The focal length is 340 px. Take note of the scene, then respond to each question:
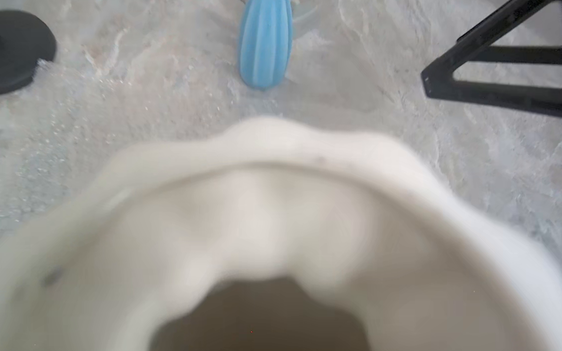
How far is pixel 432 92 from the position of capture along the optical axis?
0.653ft

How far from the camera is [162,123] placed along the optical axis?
34.3 cm

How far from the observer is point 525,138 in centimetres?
41.0

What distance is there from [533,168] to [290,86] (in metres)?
0.29

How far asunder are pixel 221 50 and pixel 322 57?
12.3 cm

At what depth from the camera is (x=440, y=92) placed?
0.20m

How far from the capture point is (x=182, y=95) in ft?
1.19

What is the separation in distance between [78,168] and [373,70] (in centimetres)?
34.3

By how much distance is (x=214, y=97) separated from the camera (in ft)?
1.20

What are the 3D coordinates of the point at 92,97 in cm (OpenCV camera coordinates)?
(-20.3, -7.9, 34.5)

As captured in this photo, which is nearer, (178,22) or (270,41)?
(270,41)

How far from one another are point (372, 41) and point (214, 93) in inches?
8.53

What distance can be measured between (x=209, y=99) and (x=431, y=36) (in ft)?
1.03

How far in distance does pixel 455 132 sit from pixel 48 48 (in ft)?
1.55

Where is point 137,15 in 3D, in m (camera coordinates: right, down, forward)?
(-0.180, -0.188, 0.401)

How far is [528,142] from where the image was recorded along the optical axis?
16.11 inches

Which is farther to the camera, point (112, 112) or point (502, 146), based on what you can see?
point (502, 146)

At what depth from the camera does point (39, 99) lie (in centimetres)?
33.7

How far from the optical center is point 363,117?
1.252ft

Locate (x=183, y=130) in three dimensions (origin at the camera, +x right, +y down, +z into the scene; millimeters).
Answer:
(-102, -44, 343)
